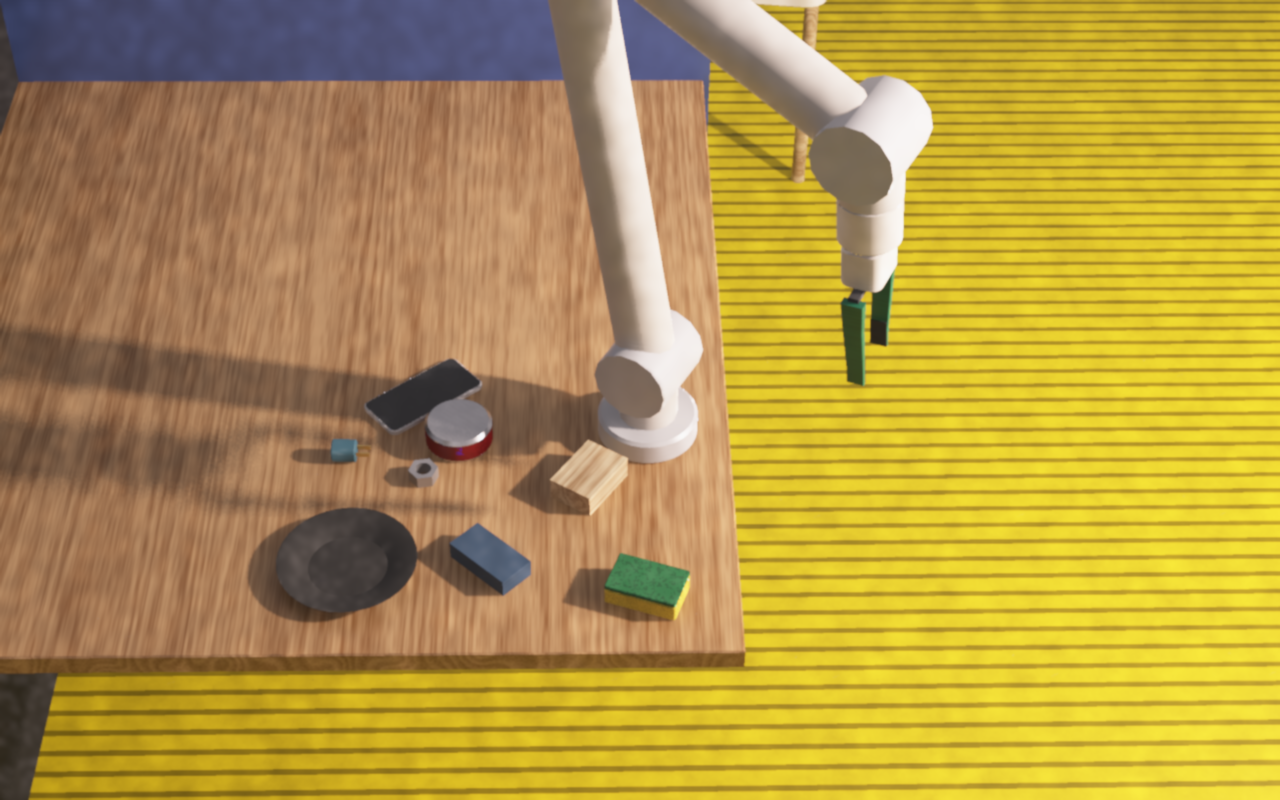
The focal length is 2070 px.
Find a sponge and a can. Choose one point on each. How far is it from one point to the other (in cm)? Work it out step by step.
Sponge: pixel (647, 586), depth ≈ 240.3 cm
Can: pixel (458, 430), depth ≈ 257.9 cm
Offset in the image plane ≈ 29.5 cm
Depth offset = 257.9 - 240.3 = 17.6 cm
Distance = √(offset in the image plane² + depth offset²) = √(29.5² + 17.6²) = 34.4 cm
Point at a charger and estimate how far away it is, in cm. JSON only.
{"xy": [347, 450], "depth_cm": 256.7}
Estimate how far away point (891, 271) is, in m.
2.28
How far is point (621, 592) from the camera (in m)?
2.40
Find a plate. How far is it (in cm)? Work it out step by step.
Location: (346, 559)
Opposite edges: (276, 559), (416, 559)
Span in pixels = 416 - 276 = 140 px
Actual span ≈ 16.5 cm
Depth = focal length · actual span / span in pixels = 2070 · 16.5 / 140 = 244.0 cm
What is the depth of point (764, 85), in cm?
214.5
